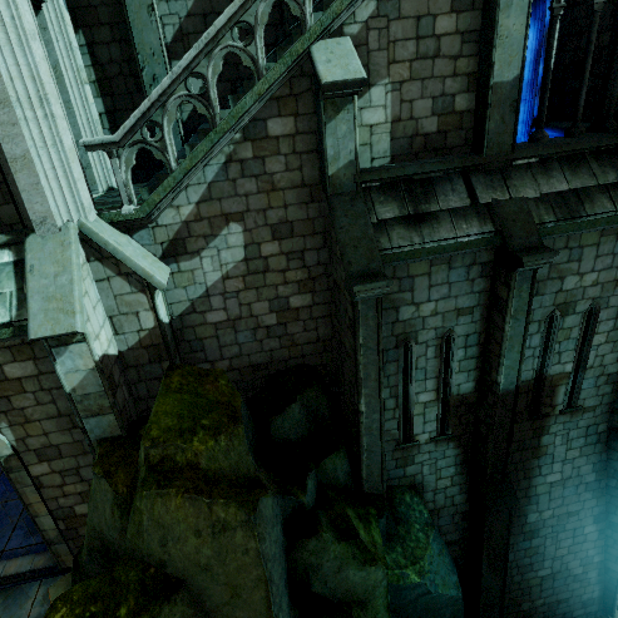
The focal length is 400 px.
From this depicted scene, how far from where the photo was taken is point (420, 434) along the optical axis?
10.2m

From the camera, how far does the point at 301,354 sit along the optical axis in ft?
31.5

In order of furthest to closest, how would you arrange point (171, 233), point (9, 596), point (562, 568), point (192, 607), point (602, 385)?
point (562, 568), point (602, 385), point (9, 596), point (171, 233), point (192, 607)

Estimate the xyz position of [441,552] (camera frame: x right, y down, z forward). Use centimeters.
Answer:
(312, 571, 1020)

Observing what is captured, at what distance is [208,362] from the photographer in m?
9.20

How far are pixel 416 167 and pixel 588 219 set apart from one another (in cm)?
354

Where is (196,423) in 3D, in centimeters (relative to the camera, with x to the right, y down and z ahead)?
(-187, 185, 666)

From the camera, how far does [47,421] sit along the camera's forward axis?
7437 mm

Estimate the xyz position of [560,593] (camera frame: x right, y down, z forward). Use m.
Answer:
(7.84, 8.83, 13.78)

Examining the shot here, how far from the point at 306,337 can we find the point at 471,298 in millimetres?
3663

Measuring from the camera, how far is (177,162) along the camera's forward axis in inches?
275

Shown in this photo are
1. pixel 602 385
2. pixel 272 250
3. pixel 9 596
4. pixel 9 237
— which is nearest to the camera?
pixel 9 237

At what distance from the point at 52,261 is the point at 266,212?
384 centimetres

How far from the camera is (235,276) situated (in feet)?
27.3

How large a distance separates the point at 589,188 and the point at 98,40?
1050 cm

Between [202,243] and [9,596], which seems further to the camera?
[9,596]

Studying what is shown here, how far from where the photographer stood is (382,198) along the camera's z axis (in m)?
7.56

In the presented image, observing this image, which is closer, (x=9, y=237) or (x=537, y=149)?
(x=9, y=237)

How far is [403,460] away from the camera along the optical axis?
413 inches

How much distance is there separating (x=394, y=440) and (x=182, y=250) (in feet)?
22.0

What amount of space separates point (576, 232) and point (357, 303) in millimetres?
4781

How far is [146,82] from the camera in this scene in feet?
26.8

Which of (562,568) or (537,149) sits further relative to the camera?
(562,568)
